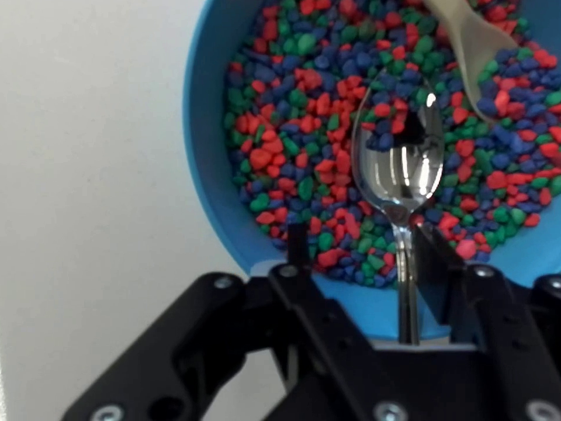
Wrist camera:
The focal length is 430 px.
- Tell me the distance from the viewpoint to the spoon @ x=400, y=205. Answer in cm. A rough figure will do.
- 18 cm
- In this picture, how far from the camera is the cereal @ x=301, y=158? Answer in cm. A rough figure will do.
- 18 cm
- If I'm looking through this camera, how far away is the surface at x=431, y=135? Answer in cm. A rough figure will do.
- 18 cm
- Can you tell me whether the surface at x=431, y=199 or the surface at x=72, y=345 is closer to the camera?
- the surface at x=431, y=199
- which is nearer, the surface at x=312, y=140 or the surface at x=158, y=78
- the surface at x=312, y=140
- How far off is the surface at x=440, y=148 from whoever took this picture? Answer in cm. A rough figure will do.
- 18 cm
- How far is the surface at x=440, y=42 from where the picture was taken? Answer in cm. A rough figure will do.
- 19 cm
